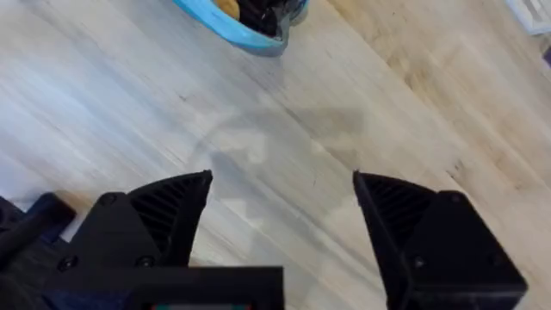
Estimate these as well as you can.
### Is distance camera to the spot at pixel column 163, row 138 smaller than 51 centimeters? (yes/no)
Yes

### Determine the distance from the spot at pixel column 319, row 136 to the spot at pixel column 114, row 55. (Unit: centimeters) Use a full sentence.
The spot at pixel column 319, row 136 and the spot at pixel column 114, row 55 are 27.2 centimeters apart.

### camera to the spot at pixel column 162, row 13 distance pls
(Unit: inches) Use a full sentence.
The spot at pixel column 162, row 13 has a depth from the camera of 14.8 inches.

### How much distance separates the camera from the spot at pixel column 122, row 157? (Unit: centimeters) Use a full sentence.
Measured from the camera, the spot at pixel column 122, row 157 is 39.6 centimeters away.

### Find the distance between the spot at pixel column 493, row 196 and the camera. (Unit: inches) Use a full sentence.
The z-distance from the camera to the spot at pixel column 493, row 196 is 18.1 inches.

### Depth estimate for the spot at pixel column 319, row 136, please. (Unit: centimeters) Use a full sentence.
The distance from the camera to the spot at pixel column 319, row 136 is 41.9 centimeters.

